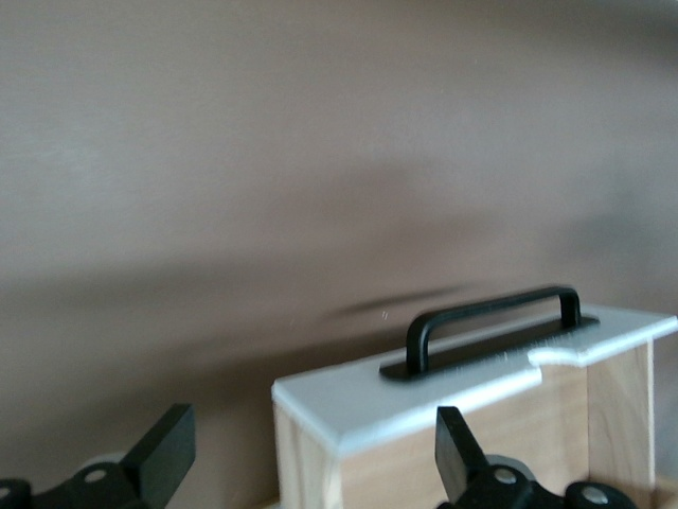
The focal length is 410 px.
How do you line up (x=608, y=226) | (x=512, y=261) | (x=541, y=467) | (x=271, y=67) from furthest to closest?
(x=608, y=226) > (x=512, y=261) > (x=541, y=467) > (x=271, y=67)

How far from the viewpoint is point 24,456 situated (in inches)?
10.74

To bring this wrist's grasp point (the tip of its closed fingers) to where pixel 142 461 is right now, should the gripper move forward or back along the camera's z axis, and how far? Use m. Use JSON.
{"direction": "back", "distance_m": 0.050}

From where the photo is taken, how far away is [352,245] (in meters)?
0.39

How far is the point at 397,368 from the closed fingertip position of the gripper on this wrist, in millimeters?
111

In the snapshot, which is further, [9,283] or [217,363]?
[217,363]

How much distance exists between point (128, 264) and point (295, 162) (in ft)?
0.50

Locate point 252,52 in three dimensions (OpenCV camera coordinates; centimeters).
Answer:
(-7.1, -16.3, 32.3)

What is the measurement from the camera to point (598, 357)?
0.28 metres

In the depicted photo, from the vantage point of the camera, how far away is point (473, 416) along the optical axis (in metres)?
0.33

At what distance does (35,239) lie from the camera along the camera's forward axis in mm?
263

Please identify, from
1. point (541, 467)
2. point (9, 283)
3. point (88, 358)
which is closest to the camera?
point (9, 283)

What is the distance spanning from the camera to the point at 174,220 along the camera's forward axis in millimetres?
306

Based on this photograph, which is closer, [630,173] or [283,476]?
[283,476]

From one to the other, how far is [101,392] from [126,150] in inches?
6.83

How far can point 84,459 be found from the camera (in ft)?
0.95

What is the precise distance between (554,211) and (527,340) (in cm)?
31.7

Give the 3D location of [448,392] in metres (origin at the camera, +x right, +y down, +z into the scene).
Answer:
(0.061, 0.077, 0.236)

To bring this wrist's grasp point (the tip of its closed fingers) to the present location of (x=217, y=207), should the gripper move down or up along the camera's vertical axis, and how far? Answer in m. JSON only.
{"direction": "up", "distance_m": 0.103}

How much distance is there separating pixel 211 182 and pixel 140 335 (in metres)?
0.13

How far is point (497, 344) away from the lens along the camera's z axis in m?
0.30

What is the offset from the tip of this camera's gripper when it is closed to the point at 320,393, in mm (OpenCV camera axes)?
(-3, 18, 80)

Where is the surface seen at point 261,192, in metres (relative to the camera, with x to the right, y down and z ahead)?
(-0.067, -0.055, 0.338)

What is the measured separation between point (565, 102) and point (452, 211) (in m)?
0.25

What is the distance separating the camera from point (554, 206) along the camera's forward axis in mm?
547

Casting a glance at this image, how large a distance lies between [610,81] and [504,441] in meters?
0.54

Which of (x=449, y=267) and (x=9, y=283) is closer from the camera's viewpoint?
(x=9, y=283)
